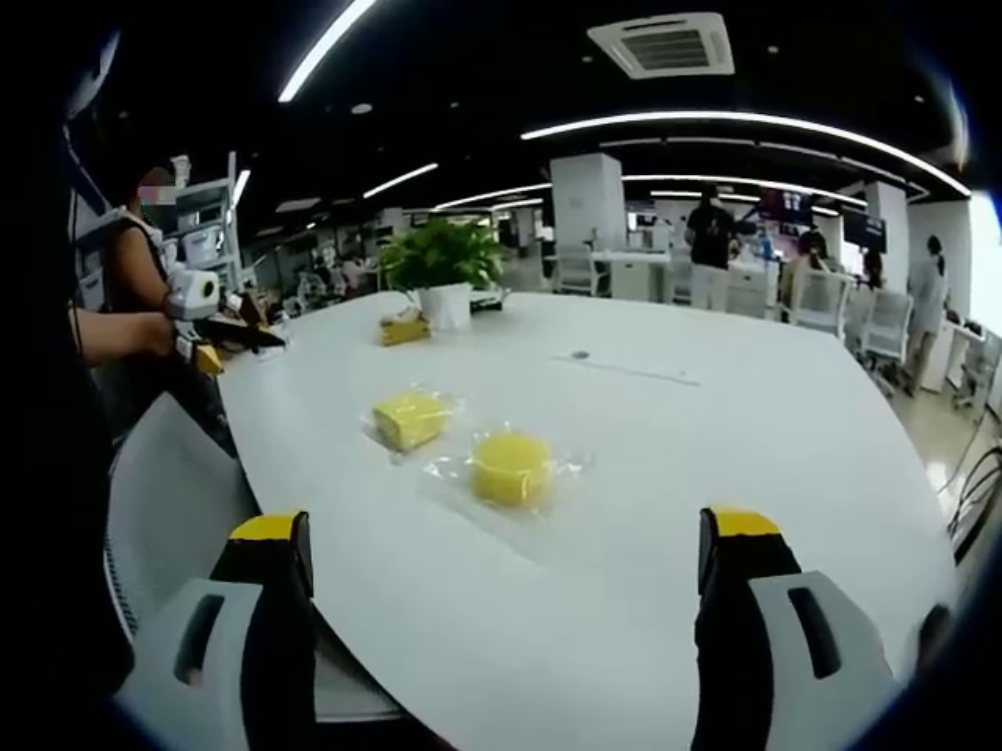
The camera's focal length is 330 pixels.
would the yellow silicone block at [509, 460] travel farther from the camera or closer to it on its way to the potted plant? Farther
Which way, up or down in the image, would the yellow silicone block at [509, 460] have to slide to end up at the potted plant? Up
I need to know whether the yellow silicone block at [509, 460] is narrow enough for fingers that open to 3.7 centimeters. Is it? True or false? False
